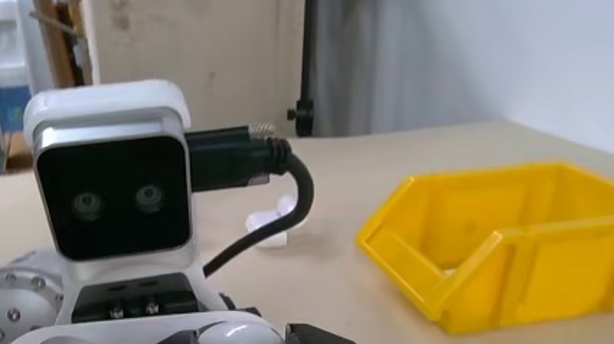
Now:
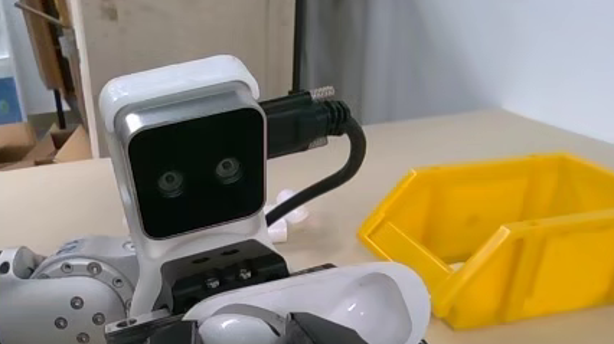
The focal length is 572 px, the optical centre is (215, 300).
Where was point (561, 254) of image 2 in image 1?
[554, 260]
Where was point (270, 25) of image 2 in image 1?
[279, 35]
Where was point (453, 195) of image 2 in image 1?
[450, 201]
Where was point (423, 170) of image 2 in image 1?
[420, 177]
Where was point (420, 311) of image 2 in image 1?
moved
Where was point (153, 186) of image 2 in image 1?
moved
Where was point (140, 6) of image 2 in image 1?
[151, 16]
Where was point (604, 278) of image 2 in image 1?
[599, 285]
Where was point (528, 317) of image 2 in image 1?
[521, 323]
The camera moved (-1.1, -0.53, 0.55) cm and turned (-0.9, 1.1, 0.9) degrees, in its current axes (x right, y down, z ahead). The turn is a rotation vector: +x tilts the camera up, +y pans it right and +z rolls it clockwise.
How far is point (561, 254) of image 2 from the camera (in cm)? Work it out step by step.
Same point in image 1: (554, 260)
Lens distortion: small
Without the rotation = (554, 260) rotated by (0.9, -1.1, -0.9) degrees = (539, 246)
Disparity in x = 539 - 561 = -22 px
Pixels from centre = 539 - 215 = 324 px
Depth = (focal length * move right - pixels from centre * move ahead) / disparity = (572 * (-1.1) - 324 * 0.55) / (-22) = (-629.2 - 178.2) / (-22) = -807.4 / (-22) = 36.7 cm
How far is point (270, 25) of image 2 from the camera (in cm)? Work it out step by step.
Same point in image 1: (279, 35)
Lens distortion: small
Without the rotation = (279, 35) rotated by (0.9, -1.1, -0.9) degrees = (264, 24)
Disparity in x = 264 - 270 = -6 px, too small to triangulate
Depth by eye ~ 118.7 cm
